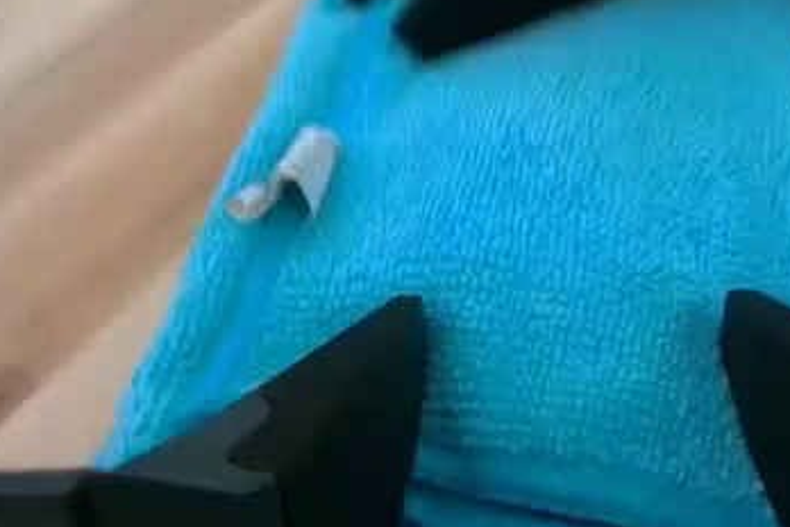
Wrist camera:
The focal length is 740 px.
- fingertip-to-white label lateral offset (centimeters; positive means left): +4.8
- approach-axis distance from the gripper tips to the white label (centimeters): 2.4
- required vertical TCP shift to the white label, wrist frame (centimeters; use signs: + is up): +1.5
